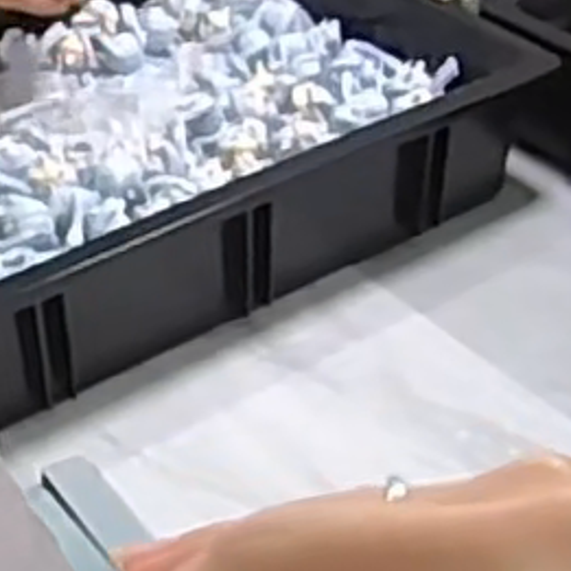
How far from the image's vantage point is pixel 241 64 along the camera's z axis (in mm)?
884

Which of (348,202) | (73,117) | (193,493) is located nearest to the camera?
(193,493)

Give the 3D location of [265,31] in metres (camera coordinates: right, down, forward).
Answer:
(-0.013, -0.164, 0.907)

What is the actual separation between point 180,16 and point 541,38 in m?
0.238

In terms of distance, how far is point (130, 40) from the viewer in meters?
0.901

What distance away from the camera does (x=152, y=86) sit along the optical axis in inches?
35.07

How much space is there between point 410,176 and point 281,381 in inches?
5.80

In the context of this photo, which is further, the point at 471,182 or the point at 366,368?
the point at 471,182

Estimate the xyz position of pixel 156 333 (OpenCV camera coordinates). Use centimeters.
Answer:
(-6.7, 2.5, 71.0)

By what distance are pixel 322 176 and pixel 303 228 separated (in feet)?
0.102

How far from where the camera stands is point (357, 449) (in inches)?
26.45

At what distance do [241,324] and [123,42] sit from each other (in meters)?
0.243

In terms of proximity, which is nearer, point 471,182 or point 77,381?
point 77,381

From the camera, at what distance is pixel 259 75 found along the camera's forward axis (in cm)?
86.5

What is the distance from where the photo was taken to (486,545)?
0.181 metres

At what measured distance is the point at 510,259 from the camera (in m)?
0.819

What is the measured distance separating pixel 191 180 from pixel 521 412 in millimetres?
220

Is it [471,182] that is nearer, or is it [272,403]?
[272,403]

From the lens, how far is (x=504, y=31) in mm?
831

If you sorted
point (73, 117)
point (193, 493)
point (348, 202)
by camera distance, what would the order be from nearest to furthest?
point (193, 493) < point (348, 202) < point (73, 117)

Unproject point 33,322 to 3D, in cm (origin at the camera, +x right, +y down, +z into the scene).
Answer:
(-12.1, 1.8, 65.8)

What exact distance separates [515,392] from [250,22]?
34.0cm

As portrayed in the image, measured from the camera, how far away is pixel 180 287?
0.706m
